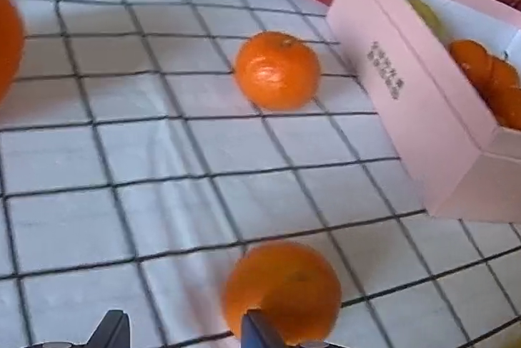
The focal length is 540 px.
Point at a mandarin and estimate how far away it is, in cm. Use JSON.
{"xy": [278, 67], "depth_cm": 27.0}
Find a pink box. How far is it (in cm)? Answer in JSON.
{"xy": [472, 167], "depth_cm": 24.3}
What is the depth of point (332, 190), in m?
0.265
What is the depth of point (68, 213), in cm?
21.6
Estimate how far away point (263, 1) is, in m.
0.392
